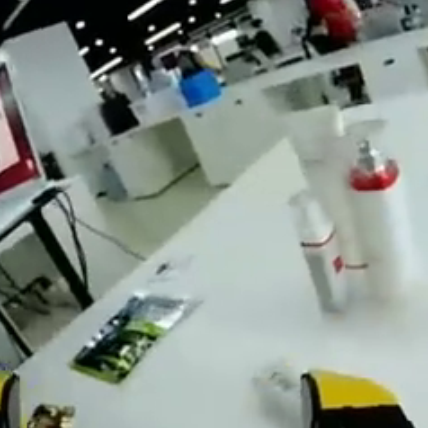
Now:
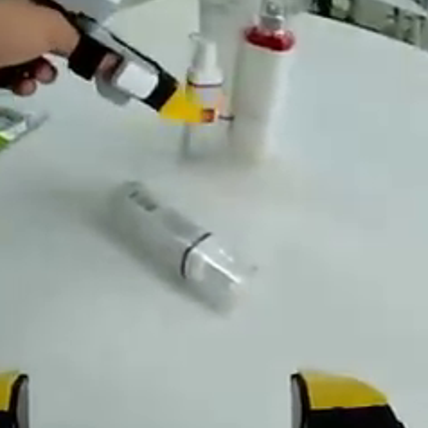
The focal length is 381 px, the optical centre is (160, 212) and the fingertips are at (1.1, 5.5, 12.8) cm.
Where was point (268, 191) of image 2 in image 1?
[417, 327]
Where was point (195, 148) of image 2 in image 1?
[337, 302]
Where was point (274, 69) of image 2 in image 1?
[385, 207]
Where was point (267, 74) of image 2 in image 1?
[379, 215]
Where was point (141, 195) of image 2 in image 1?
[280, 375]
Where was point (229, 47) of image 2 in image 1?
[339, 195]
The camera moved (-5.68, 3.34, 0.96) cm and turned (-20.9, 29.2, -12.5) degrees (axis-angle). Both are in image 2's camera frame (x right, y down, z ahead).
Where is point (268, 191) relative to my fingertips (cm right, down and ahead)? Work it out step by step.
Match in image 1: (417, 327)
Lens distortion: too large to triangulate
Estimated depth ≈ 33.3 cm
Right of the camera ≈ 9.7 cm
Down from the camera ≈ -1.9 cm
Offset = (right, down, depth) − fingertips = (9.7, -1.9, 33.3) − (1.1, 5.5, 12.8) = (8.6, -7.4, 20.5) cm
If I closed now, would that point be between the fingertips? no
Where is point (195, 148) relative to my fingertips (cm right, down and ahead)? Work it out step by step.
Match in image 1: (337, 302)
Lens distortion: too large to triangulate
Estimated depth ≈ 36.6 cm
Right of the camera = (x − centre x) × depth ÷ focal length = (195 − 160) × 36.6 ÷ 381 = 3.4 cm
Down from the camera = (y − centre y) × depth ÷ focal length = (148 − 212) × 36.6 ÷ 381 = -6.1 cm
Offset = (right, down, depth) − fingertips = (3.4, -6.1, 36.6) − (1.1, 5.5, 12.8) = (2.3, -11.6, 23.8) cm
If I closed now, would that point be between the fingertips? no
